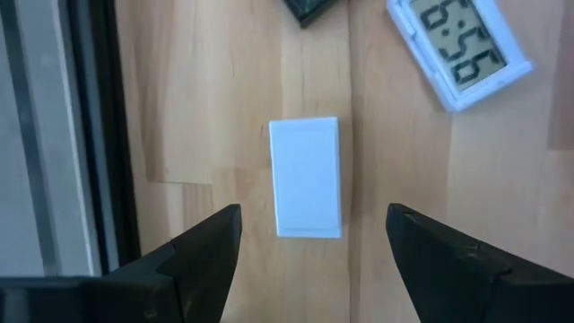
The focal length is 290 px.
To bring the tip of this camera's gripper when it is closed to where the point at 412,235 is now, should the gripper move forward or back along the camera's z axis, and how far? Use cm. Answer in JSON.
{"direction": "back", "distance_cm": 2.2}

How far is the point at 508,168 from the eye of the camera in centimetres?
14.6

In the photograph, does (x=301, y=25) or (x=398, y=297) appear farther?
(x=398, y=297)

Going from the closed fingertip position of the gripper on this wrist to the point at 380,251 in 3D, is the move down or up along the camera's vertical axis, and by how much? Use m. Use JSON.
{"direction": "down", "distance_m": 0.031}

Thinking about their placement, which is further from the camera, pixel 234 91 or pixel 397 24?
pixel 234 91

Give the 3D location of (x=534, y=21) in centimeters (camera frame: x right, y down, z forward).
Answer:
(11.3, -6.6, 13.3)

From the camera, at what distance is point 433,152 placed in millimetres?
151

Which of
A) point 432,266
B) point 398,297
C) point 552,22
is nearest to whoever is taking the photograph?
point 432,266

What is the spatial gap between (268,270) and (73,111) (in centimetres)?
14.9

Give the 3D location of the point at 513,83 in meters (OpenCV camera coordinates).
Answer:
(0.108, -0.039, 0.139)

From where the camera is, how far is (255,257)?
180 mm

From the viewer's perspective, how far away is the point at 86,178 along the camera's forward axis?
0.570ft

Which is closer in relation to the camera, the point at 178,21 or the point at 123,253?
the point at 178,21

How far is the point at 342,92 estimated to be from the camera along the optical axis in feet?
0.50

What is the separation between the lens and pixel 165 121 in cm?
17.3

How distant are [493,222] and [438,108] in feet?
0.22

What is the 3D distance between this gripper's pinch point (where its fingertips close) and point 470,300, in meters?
0.06

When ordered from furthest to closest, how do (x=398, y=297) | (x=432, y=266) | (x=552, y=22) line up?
1. (x=398, y=297)
2. (x=552, y=22)
3. (x=432, y=266)

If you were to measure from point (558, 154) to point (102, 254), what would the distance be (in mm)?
261

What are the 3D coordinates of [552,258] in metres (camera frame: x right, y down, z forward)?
(0.138, 0.050, 0.150)

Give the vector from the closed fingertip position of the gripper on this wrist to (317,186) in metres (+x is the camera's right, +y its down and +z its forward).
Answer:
(0.004, -0.008, 0.033)

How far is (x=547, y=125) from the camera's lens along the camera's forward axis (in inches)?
5.49

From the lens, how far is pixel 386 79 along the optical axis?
14.8 cm

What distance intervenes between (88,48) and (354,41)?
144 millimetres

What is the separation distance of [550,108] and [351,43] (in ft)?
0.33

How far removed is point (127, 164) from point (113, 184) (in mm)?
14

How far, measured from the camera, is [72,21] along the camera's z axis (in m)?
0.16
